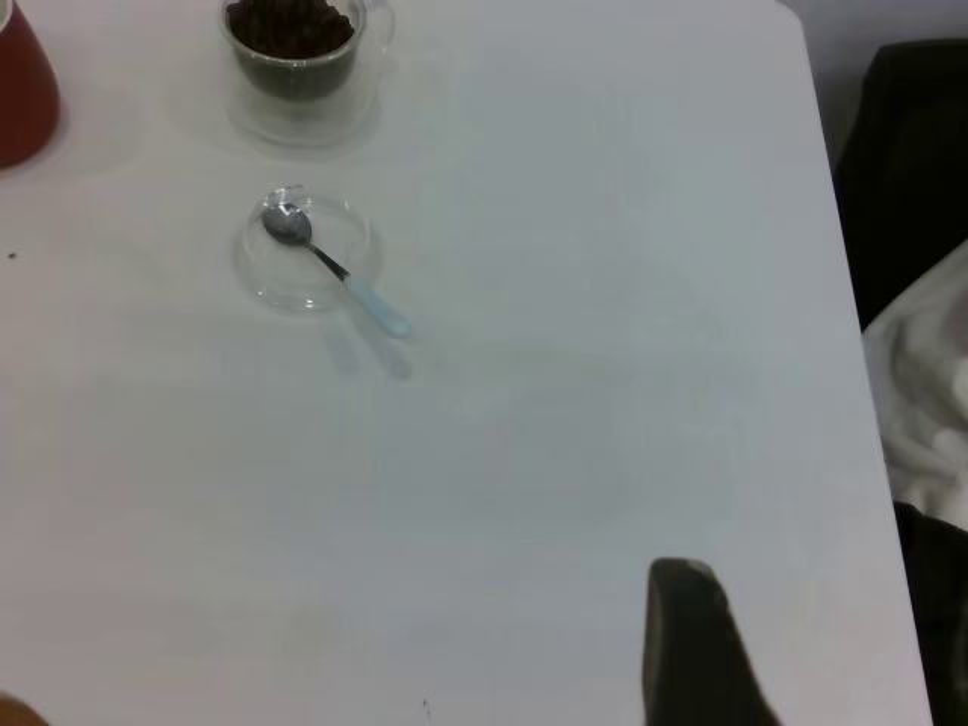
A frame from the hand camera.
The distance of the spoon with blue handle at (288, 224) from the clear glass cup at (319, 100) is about 9 cm.
